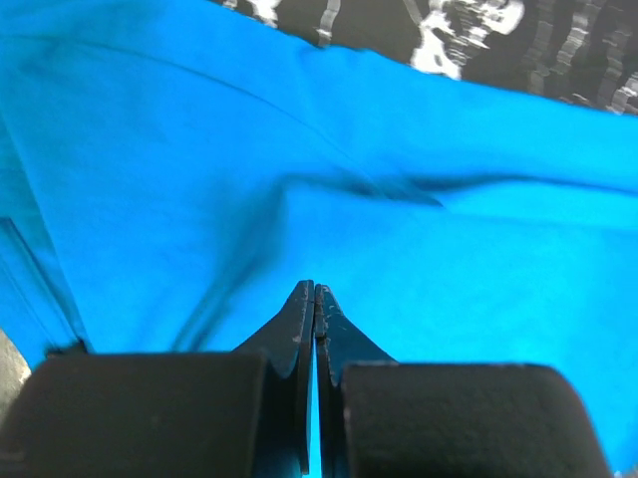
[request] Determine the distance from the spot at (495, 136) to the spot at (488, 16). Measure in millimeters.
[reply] approx 64 mm
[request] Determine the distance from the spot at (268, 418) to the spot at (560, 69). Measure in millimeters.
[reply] approx 277 mm
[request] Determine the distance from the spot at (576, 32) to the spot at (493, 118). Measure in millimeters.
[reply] approx 83 mm
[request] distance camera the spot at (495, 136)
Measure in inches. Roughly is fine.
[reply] It's about 9 in away.
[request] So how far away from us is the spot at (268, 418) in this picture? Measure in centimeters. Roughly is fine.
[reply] Roughly 4 cm from the viewpoint.
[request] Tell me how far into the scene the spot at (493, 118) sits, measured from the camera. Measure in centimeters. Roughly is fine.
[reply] About 21 cm.
